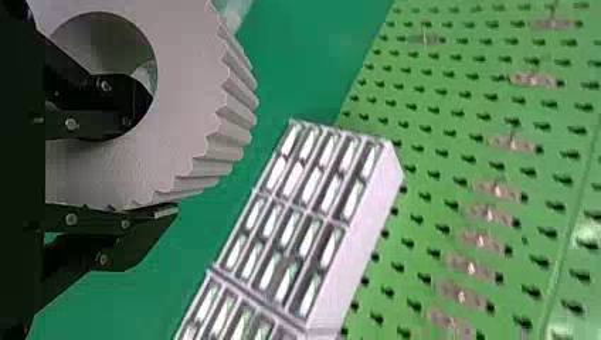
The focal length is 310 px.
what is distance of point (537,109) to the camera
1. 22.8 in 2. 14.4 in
1. 22.8 in
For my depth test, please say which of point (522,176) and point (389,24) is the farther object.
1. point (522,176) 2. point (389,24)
2. point (389,24)
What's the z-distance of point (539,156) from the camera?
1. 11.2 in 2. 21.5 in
2. 21.5 in
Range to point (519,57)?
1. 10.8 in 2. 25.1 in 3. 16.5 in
2. 25.1 in
